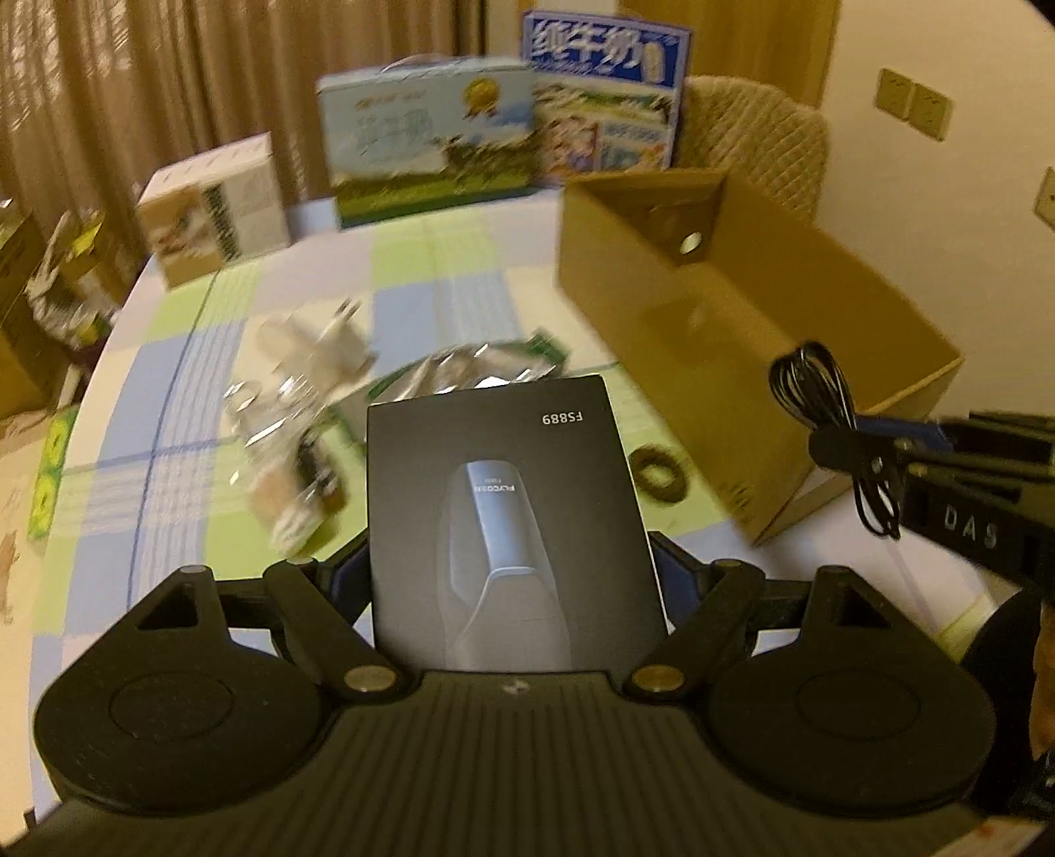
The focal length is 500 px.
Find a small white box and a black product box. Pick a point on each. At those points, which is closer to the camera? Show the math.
Small white box: pixel (210, 212), depth: about 47.6 cm
Black product box: pixel (511, 558), depth: about 12.7 cm
Comparison: 12.7 < 47.6
Closer to the camera: black product box
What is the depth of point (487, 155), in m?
0.588
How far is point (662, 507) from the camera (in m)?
0.338
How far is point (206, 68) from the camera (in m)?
0.895
